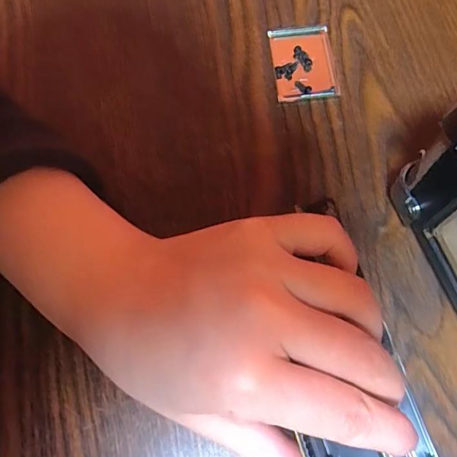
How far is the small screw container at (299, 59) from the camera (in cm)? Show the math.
Edges: (299, 27), (310, 100)
True size ≈ 4.5 cm
Size in pixels = √((310 - 299)² + (100 - 27)²) = 74 px
Focal length ≈ 430 px
Depth = focal length × true size / size in pixels = 430 × 4.5 / 74 = 26.1 cm
